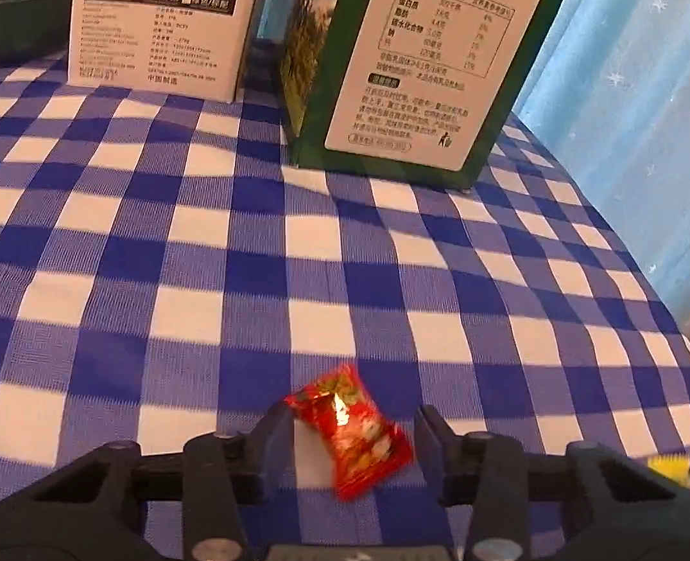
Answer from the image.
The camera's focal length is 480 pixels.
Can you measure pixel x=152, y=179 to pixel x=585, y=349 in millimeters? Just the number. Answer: 255
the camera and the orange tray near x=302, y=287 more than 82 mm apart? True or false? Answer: no orange tray in view
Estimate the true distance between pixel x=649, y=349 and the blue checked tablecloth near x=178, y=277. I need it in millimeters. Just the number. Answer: 278
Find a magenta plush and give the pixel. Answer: magenta plush not visible
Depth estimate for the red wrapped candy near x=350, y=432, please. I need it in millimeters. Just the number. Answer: 161
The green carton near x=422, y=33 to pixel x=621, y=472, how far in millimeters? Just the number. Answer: 233
